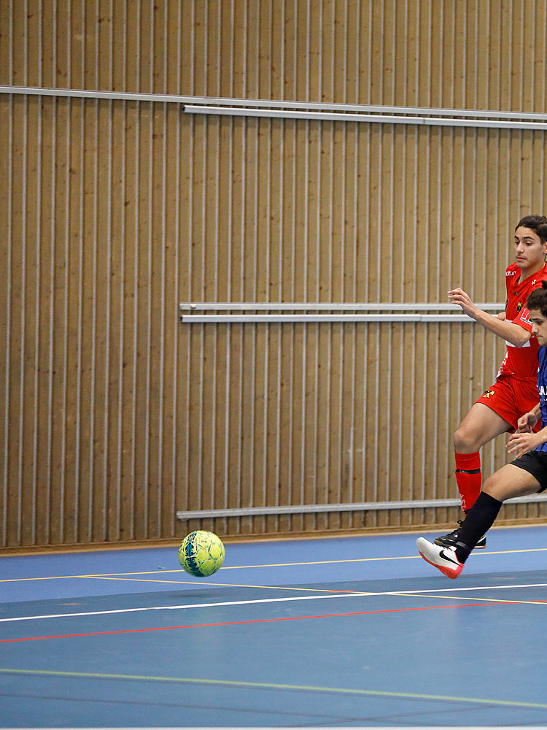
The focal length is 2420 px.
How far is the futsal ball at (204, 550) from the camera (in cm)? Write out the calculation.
Endpoints: (201, 530), (201, 577)
Real size ≈ 28.0 cm
Apparent size = 577 − 530 = 47 px
Depth = focal length × real size / apparent size = 2420 × 28.0 / 47 = 1441.7 cm
